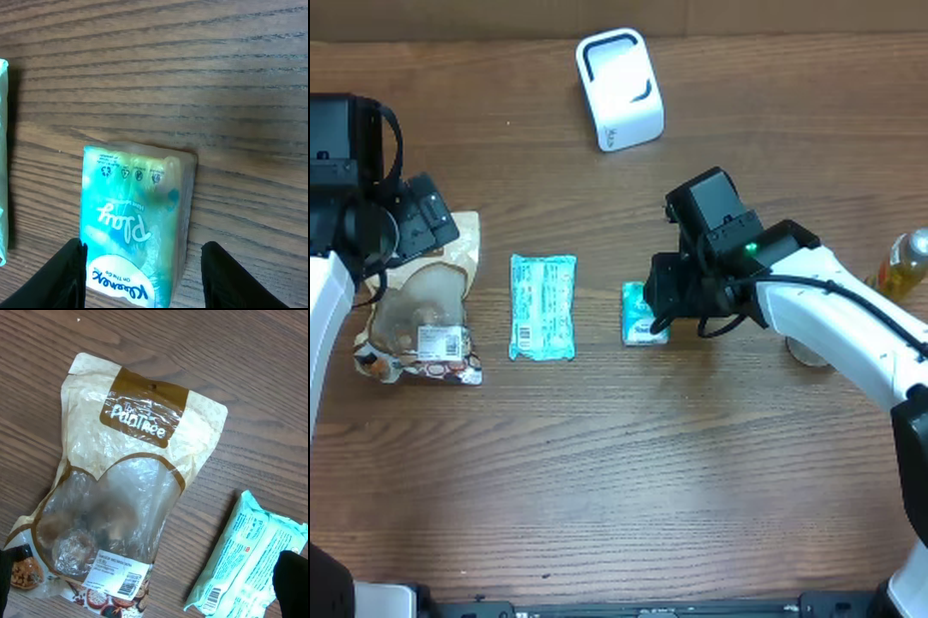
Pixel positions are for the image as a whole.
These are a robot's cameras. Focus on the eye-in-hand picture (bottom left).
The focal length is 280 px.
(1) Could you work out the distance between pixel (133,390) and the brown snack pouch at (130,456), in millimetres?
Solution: about 59 millimetres
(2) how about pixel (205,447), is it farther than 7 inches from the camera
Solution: yes
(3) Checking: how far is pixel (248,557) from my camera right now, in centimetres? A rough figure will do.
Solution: about 26 centimetres
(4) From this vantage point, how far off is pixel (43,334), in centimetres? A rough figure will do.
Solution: about 26 centimetres
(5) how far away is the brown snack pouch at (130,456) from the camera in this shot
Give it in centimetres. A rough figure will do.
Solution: about 25 centimetres
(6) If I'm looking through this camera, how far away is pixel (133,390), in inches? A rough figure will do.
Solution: about 10 inches
